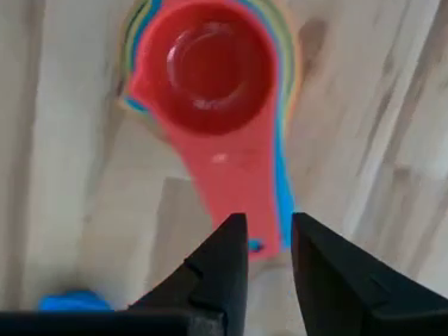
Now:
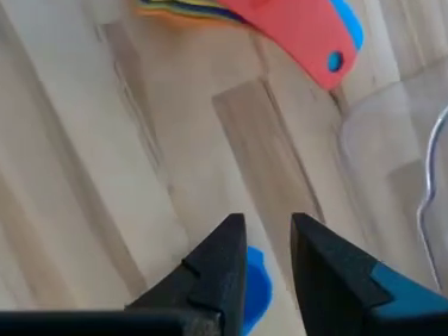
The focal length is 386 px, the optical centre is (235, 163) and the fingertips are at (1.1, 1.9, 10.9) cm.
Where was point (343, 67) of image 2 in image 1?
[259, 250]
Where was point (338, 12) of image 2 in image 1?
[278, 212]
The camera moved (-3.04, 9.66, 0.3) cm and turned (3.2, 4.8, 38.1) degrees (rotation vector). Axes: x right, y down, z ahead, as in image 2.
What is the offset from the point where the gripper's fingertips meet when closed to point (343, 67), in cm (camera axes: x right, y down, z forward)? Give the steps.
Same point in image 1: (259, 250)
Lens distortion: small
With the camera's turn undone = (259, 250) rotated by (-3.2, -4.8, -38.1) degrees = (285, 247)
Shift in y = 247 - 67 = 180 px
Pixels from centre = 247 - 163 = 84 px
Depth = (focal length * move down - pixels from centre * move ahead) / shift = (386 * 9.66 - 84 * 0.3) / 180 = (3728.76 - 25.2) / 180 = 3703.56 / 180 = 20.6 cm
Right of the camera = (x - centre x) * depth / focal length = (343 - 235) * 20.6 / 386 = 5.8 cm
Down from the camera = (y - centre y) * depth / focal length = (67 - 163) * 20.6 / 386 = -5.1 cm
From the fingertips = (right, down, depth) - fingertips = (5.8, -5.1, 20.6) - (1.1, 1.9, 10.9) = (4.7, -7.0, 9.7) cm
Between the fingers? no
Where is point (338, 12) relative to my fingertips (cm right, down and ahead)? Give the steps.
Same point in image 1: (278, 212)
Lens distortion: small
With the camera's turn undone = (278, 212) rotated by (-3.2, -4.8, -38.1) degrees = (276, 205)
Shift in y = 205 - 12 = 193 px
Pixels from centre = 205 - 163 = 42 px
Depth = (focal length * move down - pixels from centre * move ahead) / shift = (386 * 9.66 - 42 * 0.3) / 193 = (3728.76 - 12.6) / 193 = 3716.16 / 193 = 19.3 cm
Right of the camera = (x - centre x) * depth / focal length = (338 - 235) * 19.3 / 386 = 5.2 cm
Down from the camera = (y - centre y) * depth / focal length = (12 - 163) * 19.3 / 386 = -7.6 cm
From the fingertips = (right, down, depth) - fingertips = (5.2, -7.6, 19.3) - (1.1, 1.9, 10.9) = (4.1, -9.5, 8.4) cm
Between the fingers? no
